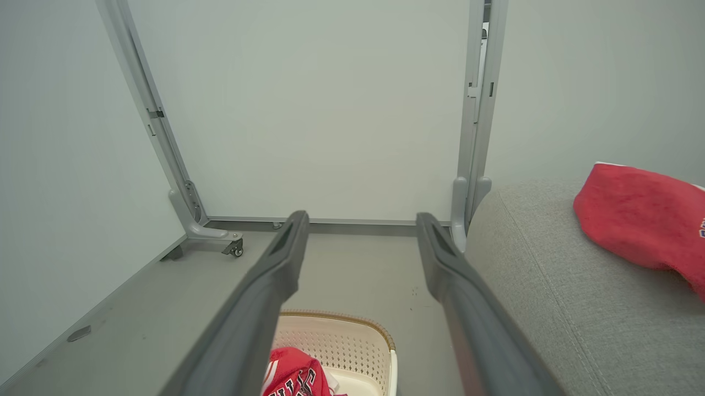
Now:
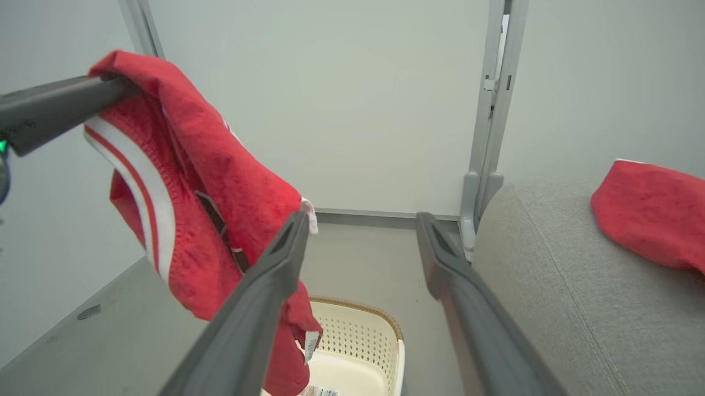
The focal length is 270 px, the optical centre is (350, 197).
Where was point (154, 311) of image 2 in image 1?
[145, 330]
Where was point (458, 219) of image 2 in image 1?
[449, 224]
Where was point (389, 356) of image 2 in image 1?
[382, 366]
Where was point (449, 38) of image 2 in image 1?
[431, 48]
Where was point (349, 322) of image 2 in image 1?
[342, 334]
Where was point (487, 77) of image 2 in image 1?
[470, 84]
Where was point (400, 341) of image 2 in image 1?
[392, 351]
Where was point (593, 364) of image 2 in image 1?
[579, 369]
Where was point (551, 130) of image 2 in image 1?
[535, 133]
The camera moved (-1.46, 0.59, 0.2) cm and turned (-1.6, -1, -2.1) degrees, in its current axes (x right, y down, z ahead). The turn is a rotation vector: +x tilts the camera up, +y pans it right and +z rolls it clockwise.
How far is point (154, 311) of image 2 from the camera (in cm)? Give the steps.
Match in image 1: (145, 330)
Lens distortion: small
Without the rotation = (145, 330) rotated by (1.6, 1, 2.1) degrees = (150, 312)
Shift in x = 150 − 154 = -4 px, too small to triangulate
Depth by eye ≈ 73.0 cm
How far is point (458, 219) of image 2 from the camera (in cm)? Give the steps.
Match in image 1: (449, 224)
Lens distortion: small
Without the rotation = (449, 224) rotated by (1.6, 1, 2.1) degrees = (453, 220)
Shift in x = 453 − 458 = -5 px, too small to triangulate
Depth by eye ≈ 88.1 cm
